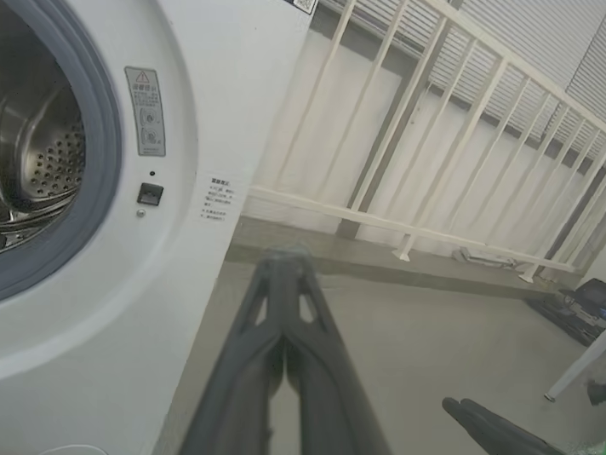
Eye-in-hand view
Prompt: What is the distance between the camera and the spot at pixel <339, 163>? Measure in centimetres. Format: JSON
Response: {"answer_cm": 148.8}

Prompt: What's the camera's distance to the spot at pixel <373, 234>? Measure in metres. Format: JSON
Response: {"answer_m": 1.717}

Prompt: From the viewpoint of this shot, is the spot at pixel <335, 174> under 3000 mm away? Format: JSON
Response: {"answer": true}

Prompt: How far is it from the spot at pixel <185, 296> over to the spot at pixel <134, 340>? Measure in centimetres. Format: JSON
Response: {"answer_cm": 7.2}

